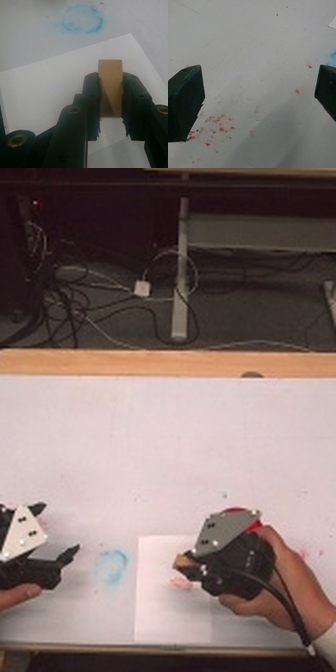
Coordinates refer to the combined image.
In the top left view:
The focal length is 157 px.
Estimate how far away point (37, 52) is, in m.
0.17
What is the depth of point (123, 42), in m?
0.18
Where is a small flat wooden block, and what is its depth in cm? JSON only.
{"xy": [110, 84], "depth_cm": 10.0}
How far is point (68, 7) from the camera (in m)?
0.19
